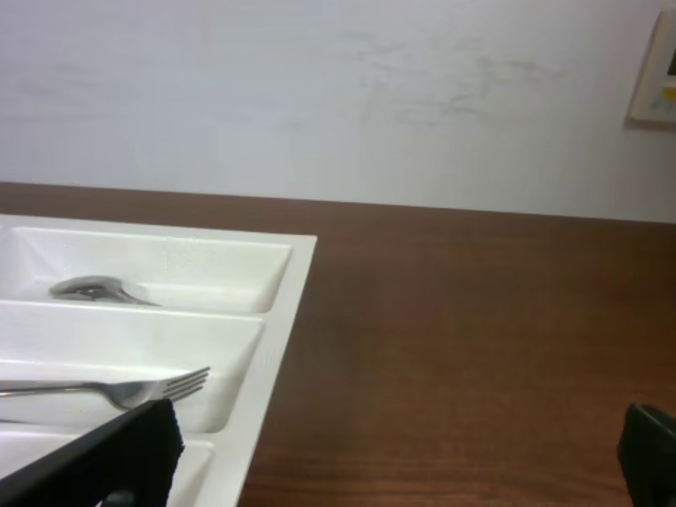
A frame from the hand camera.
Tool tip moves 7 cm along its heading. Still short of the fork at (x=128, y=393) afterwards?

yes

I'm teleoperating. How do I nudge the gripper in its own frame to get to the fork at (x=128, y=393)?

left by 18 cm / down by 14 cm / forward by 17 cm

